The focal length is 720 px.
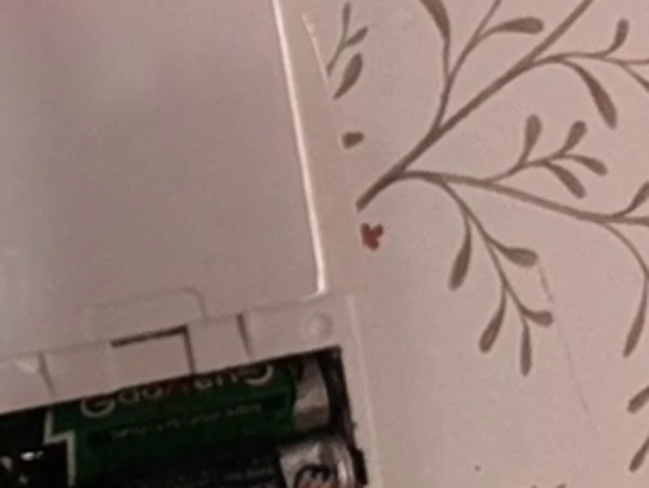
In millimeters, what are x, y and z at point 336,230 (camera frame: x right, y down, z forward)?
(1, -2, 86)

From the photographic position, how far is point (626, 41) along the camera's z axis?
12.1 centimetres

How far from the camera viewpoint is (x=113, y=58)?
0.078 m

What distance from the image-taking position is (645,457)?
118 millimetres

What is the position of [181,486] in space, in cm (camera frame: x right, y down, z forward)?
(-1.7, 2.9, 8.2)

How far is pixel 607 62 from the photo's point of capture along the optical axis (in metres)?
0.119

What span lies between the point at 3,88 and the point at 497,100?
73mm

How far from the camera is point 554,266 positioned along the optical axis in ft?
0.372

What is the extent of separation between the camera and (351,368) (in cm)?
8.8

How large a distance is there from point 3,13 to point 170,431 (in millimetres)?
53

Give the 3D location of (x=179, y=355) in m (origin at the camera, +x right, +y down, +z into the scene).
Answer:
(-0.017, 0.013, 0.081)

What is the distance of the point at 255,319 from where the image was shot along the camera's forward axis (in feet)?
0.271

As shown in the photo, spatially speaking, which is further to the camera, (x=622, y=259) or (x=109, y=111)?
(x=622, y=259)

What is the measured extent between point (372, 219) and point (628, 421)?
59 millimetres

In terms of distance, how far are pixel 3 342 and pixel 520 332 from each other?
0.076m

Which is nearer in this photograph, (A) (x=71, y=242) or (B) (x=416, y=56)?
(A) (x=71, y=242)

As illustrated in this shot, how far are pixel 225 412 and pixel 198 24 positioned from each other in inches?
1.80

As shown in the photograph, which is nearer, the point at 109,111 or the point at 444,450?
the point at 109,111

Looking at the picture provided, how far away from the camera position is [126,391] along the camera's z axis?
8.0cm

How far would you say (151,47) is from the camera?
0.079m

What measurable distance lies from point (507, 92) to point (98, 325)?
0.239 ft
